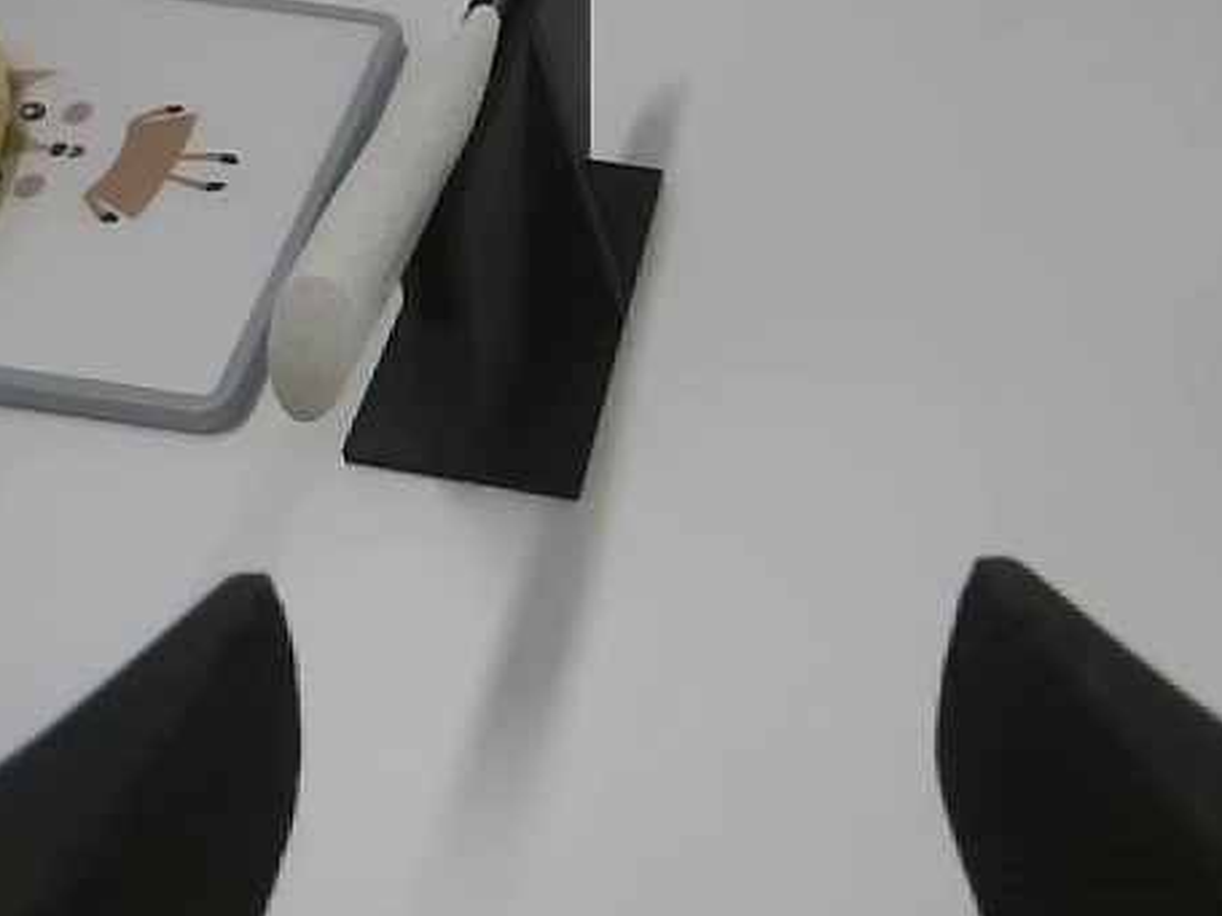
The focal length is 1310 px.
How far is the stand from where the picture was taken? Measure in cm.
42 centimeters.

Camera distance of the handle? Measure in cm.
29 centimeters.

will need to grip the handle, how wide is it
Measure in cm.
2 centimeters.

